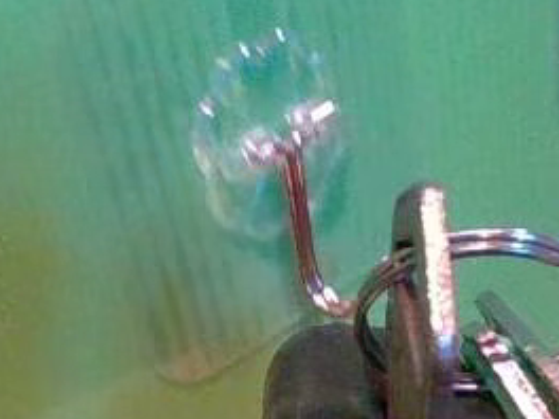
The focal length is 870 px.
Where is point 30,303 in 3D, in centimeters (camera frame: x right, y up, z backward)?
(-3.4, -1.3, -11.7)

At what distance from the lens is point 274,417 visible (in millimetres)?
78

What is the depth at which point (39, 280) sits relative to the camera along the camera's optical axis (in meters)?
0.117

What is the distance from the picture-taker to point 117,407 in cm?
12.8

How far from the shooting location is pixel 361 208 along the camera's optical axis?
0.154m

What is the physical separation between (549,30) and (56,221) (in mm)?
113

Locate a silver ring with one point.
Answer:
(515,252)

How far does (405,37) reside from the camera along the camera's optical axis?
15.3 centimetres

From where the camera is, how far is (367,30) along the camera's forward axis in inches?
5.75

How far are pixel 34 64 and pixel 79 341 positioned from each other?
3.9cm

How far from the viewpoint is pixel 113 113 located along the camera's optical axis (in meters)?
0.120

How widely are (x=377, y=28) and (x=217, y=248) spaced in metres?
0.046

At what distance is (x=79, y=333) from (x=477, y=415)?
0.220ft

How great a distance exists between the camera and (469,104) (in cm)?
16.9

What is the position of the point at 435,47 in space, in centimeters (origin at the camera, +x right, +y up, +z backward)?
(2.8, 2.9, -15.9)

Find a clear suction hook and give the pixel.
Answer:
[286,164]
